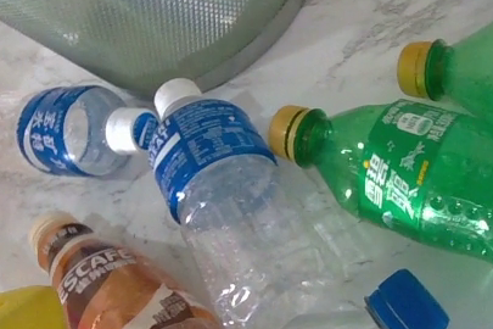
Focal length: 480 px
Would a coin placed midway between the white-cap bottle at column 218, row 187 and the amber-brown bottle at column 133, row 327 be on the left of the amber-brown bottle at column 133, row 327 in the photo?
no

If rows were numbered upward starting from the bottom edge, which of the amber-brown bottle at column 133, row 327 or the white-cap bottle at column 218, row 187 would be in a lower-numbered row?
the amber-brown bottle

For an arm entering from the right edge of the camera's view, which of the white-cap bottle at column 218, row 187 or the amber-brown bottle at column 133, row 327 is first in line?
the white-cap bottle

